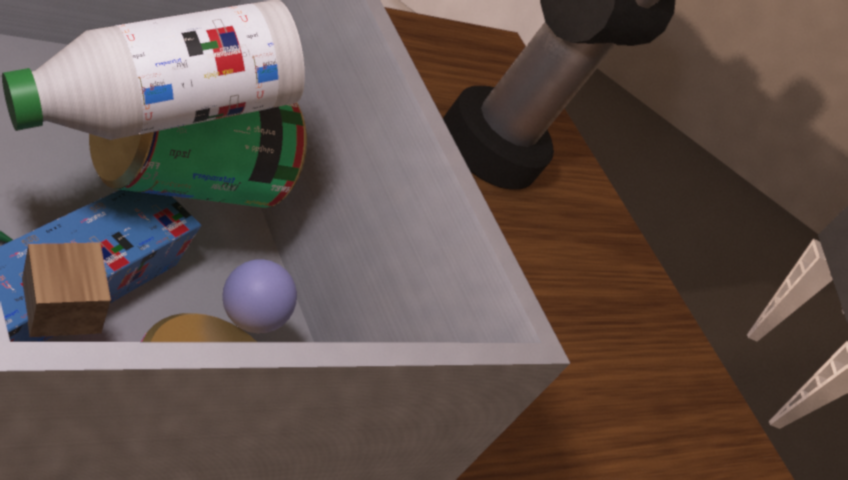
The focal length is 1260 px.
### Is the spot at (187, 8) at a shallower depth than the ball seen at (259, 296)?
nope

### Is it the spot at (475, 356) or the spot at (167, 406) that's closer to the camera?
spot at (167, 406)

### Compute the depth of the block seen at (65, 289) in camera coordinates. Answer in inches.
24.8

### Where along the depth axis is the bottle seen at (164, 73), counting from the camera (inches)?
25.3

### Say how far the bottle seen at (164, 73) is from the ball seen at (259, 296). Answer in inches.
5.5

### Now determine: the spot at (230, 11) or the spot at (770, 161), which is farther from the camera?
spot at (770, 161)

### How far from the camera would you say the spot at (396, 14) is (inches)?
45.0

